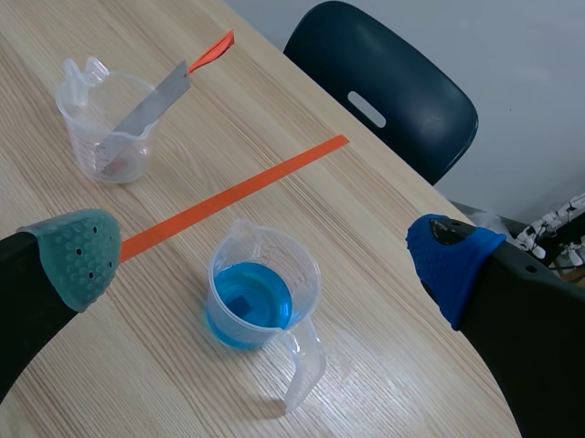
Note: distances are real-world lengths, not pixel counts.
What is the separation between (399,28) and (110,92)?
1.01m

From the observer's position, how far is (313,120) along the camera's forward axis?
58.0 centimetres

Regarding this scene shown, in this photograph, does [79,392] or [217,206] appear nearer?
[79,392]

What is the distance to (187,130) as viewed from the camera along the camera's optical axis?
1.551 feet

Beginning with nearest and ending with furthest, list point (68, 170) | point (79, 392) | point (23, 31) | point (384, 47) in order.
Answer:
point (79, 392)
point (68, 170)
point (23, 31)
point (384, 47)

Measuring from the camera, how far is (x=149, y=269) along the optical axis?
1.145 ft

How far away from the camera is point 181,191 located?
1.359 ft

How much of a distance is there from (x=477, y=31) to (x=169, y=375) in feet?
4.13

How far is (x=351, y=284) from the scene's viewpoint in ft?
1.39

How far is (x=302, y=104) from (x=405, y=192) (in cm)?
22.3

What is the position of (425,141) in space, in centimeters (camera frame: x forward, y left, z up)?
(69.1, -24.6, 14.6)

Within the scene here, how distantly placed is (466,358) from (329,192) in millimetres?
266

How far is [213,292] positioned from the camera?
0.27 metres

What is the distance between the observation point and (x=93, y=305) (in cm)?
31.3

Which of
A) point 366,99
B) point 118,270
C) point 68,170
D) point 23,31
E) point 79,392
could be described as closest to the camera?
point 79,392

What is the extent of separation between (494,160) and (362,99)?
37.08 inches

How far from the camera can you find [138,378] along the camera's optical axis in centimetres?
29.3

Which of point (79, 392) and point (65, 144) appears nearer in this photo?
point (79, 392)

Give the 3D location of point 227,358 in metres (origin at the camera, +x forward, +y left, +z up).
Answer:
(0.327, 0.065, -0.130)

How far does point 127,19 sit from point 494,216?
5.737ft

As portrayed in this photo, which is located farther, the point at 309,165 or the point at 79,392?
the point at 309,165

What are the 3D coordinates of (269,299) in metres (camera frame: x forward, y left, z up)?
(0.346, 0.028, -0.080)

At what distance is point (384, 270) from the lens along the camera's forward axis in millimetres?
452
